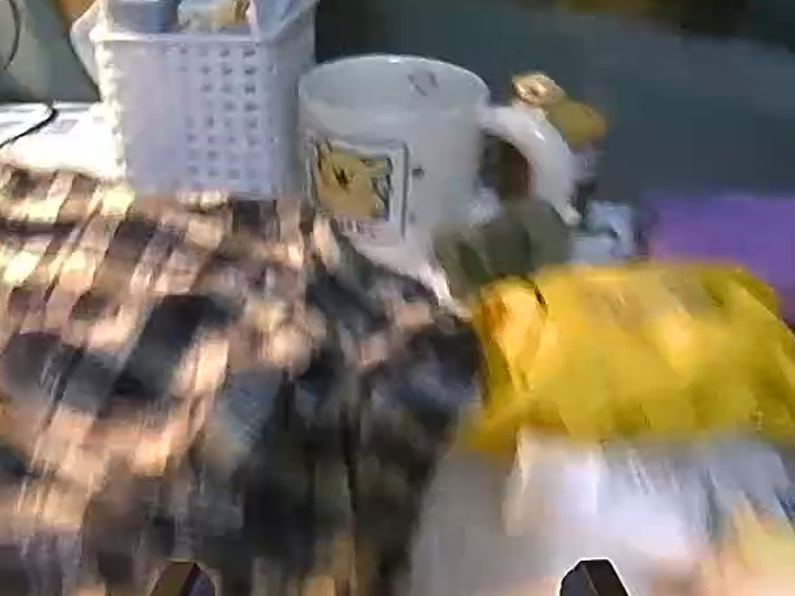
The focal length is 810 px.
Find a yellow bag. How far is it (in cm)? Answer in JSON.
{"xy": [590, 351], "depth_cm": 26.8}
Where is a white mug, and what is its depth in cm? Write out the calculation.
Position in the image: (393, 132)
Edges: (303, 151), (570, 151)
Size in pixels = 570 − 303 = 267 px
Actual size ≈ 13.1 cm
Depth = focal length × actual size / size in pixels = 810 × 13.1 / 267 = 39.7 cm
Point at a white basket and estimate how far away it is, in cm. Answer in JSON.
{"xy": [203, 109], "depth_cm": 37.3}
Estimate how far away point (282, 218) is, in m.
0.375
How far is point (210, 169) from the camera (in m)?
0.395
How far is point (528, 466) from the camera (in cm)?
25.7
